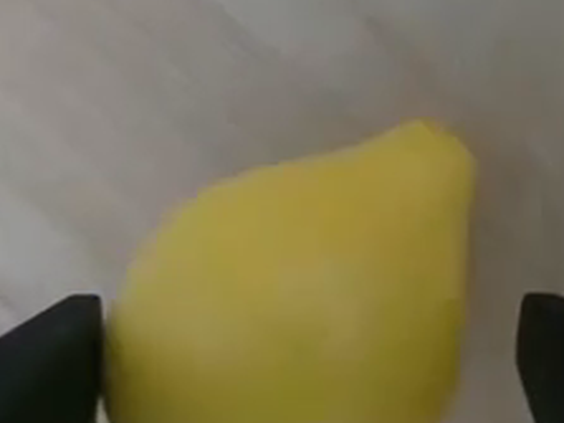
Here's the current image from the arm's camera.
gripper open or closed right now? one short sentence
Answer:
The gripper is open.
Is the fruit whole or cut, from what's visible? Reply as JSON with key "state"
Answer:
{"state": "whole"}
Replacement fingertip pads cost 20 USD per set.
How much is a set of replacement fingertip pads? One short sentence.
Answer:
A set of replacement fingertip pads costs 20 USD.
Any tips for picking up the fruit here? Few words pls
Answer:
Grip gently around the middle, don't squeeze hard
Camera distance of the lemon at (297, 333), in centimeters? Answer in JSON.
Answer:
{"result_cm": 9.4}
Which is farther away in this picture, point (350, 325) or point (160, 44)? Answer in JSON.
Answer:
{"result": "point (160, 44)"}
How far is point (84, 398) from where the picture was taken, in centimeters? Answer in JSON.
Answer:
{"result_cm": 9.7}
